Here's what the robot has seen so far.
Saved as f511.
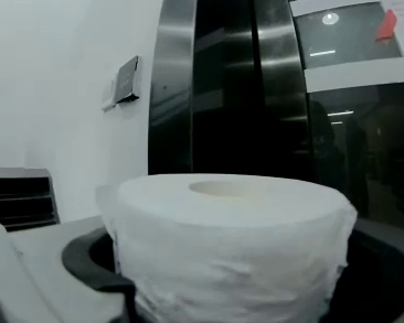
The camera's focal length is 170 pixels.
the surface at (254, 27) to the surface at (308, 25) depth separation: 2.5 inches
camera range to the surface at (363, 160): 8.6 inches
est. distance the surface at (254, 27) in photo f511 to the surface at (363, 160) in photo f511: 15.1 inches
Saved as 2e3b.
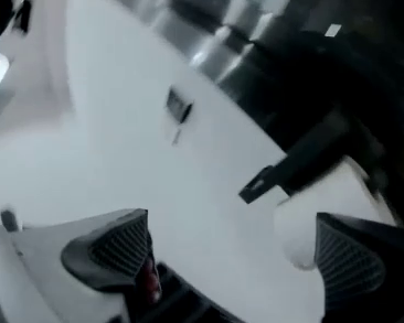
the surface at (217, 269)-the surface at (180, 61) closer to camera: The surface at (180, 61)
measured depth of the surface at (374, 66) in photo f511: 7.0 inches
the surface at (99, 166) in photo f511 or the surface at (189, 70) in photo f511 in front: The surface at (189, 70) in photo f511
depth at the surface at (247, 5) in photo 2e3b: 13.4 inches
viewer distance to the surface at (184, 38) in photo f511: 6.5 inches
